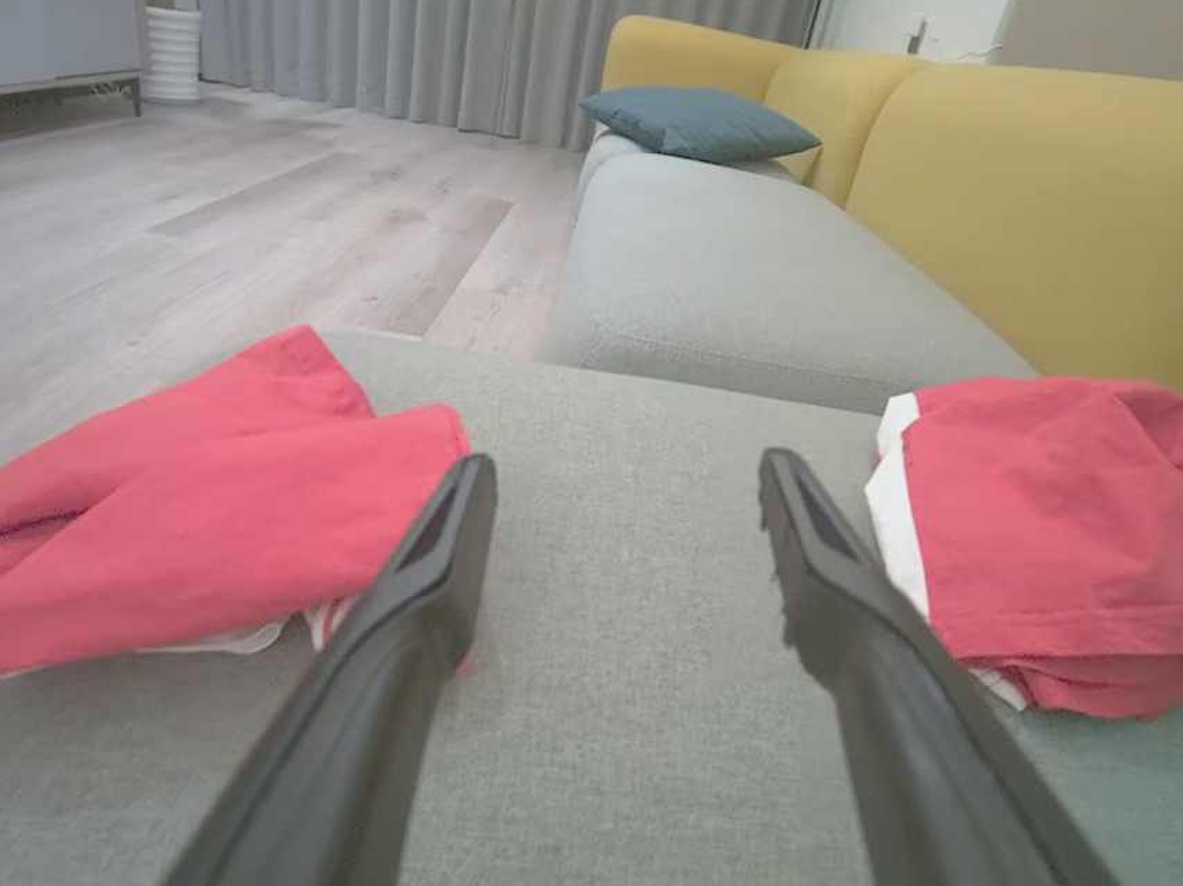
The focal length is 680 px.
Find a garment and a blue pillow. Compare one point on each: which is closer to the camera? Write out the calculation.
Garment: pixel (205, 514), depth ≈ 21.2 cm
Blue pillow: pixel (707, 124), depth ≈ 165.6 cm
Compare the depths: 21.2 < 165.6
Closer: garment
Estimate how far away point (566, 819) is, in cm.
20.7
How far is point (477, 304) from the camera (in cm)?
153.0
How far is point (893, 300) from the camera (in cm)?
82.6
